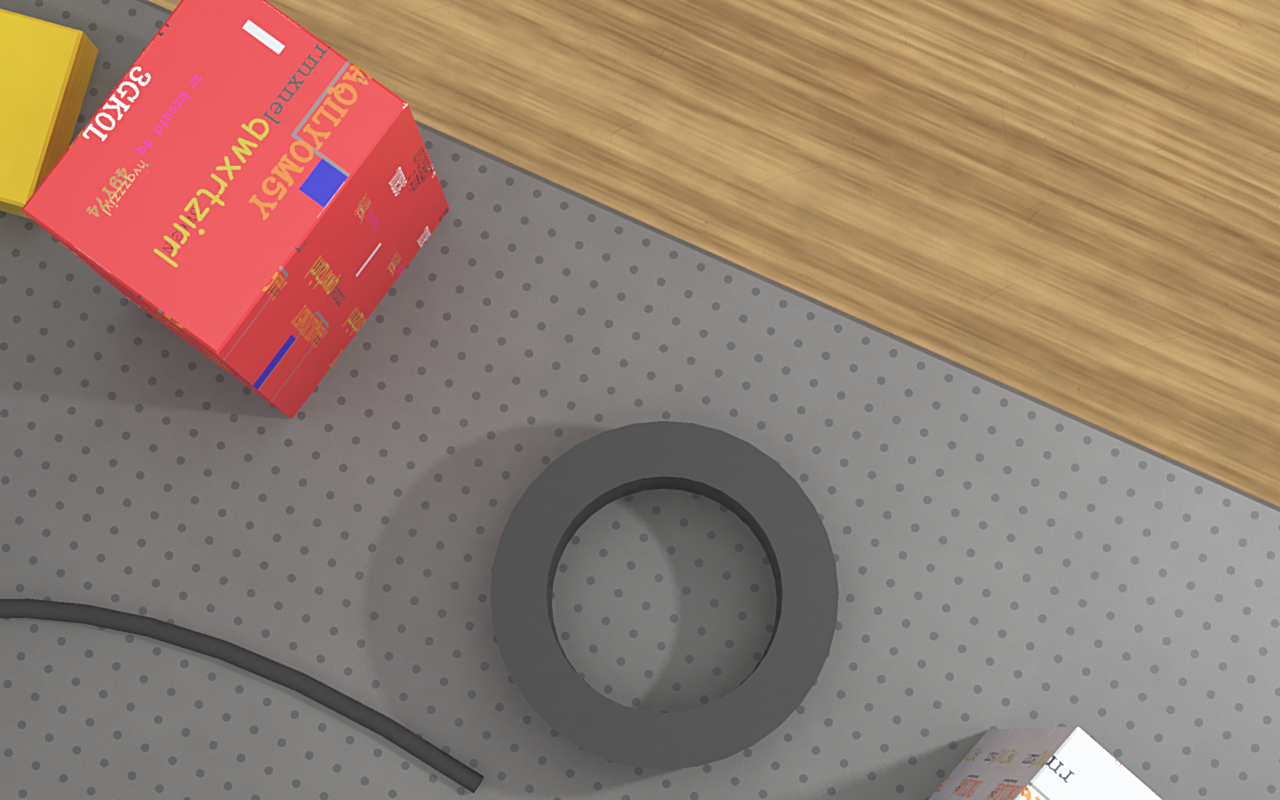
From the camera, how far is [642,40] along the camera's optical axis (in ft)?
5.904

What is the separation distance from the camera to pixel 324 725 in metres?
0.988

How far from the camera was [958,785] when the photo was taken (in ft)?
3.052

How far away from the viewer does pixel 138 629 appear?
0.986 meters

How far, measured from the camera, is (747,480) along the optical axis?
3.110ft

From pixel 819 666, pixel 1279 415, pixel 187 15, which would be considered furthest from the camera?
pixel 1279 415

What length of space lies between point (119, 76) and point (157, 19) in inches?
0.94

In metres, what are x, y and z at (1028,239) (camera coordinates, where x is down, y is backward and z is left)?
(-0.097, -1.784, -0.236)

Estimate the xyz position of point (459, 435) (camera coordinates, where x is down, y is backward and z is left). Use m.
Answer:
(0.012, -0.999, 0.061)

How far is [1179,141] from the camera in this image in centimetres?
179.0

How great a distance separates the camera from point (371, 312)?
1001 mm

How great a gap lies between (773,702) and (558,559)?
0.094m

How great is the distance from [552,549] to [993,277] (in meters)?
0.878

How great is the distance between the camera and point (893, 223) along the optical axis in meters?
1.785

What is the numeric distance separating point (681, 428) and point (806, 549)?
56 mm

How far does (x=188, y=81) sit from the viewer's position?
2.754 feet

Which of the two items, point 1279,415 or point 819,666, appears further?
point 1279,415

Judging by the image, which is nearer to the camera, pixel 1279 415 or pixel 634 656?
pixel 634 656

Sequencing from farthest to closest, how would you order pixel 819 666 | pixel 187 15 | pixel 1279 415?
pixel 1279 415
pixel 819 666
pixel 187 15

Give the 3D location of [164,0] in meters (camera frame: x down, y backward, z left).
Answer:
(-0.245, -1.805, 0.292)

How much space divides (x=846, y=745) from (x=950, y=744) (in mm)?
35

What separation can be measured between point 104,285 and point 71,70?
0.244 feet

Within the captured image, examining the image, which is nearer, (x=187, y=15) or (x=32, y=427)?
(x=187, y=15)
